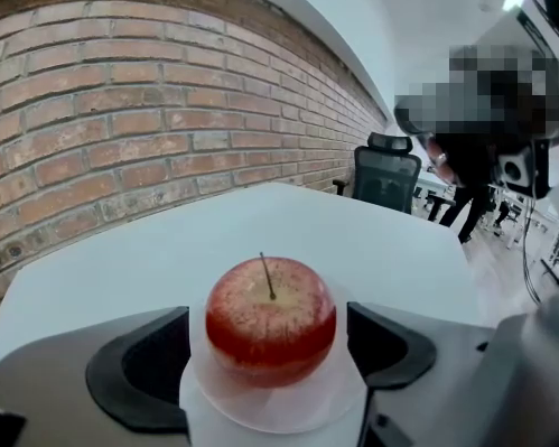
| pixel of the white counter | [253, 227] |
